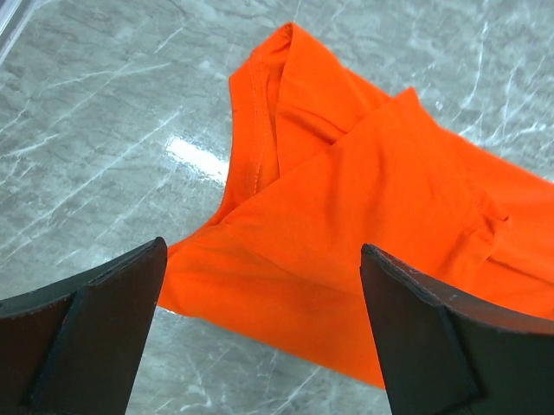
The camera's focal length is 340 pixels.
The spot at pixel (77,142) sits 25.9cm from the camera.
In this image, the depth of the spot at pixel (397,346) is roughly 10.5cm.
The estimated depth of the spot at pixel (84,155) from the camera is 25.9cm.
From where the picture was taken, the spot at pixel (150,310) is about 13.2cm away.
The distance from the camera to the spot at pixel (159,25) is 26.9cm.
